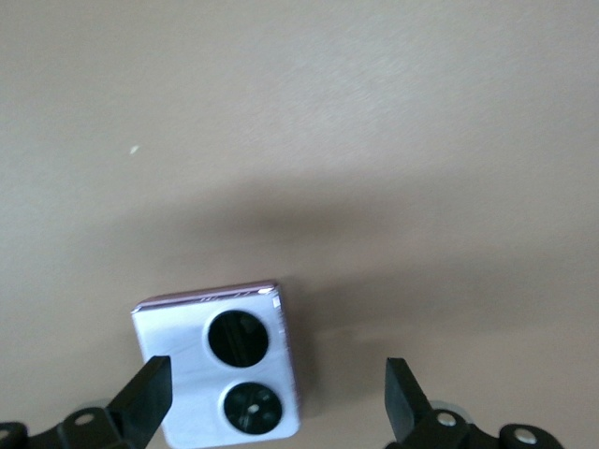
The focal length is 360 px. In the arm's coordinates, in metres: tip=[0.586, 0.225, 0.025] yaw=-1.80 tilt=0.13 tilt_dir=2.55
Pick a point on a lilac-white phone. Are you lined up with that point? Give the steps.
Lilac-white phone: pixel (220, 369)
Where the gripper would land: (283, 344)
Gap right in the picture ≈ -0.033 m
Gap up in the picture ≈ -0.014 m
Picture right, in the arm's axes = (cos(yaw), sin(yaw)) = (cos(-1.80), sin(-1.80)) = (-0.227, -0.974)
Picture up, in the arm's axes = (-sin(yaw), cos(yaw)) = (0.974, -0.227)
Move = gap right × picture right + gap up × picture up = -0.033 × (-0.227, -0.974) + (-0.014) × (0.974, -0.227) = (-0.006, 0.035) m
Target = tip + move = (0.586, 0.225) + (-0.006, 0.035) = (0.580, 0.260) m
Length of the move = √((-0.006)² + 0.035²) = 0.036 m
Lined up (within 0.02 m)? 0.036 ≥ 0.02, so no
